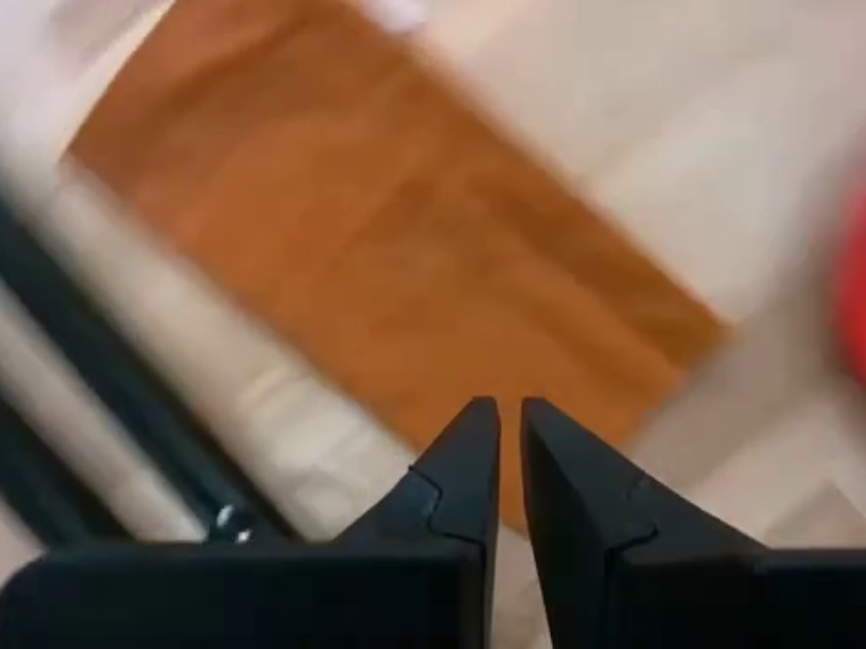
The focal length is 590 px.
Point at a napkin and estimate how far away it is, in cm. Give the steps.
Pixel: (385, 230)
Edge pixels: (156, 31), (630, 436)
Size in the image = sqrt((630 - 156)^2 + (436 - 31)^2) = 623 px
True size ≈ 23.0 cm
Distance = focal length * true size / size in the image = 590 * 23.0 / 623 = 21.8 cm
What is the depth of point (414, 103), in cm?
21.3
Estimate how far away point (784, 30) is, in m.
0.215
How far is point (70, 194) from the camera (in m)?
0.229
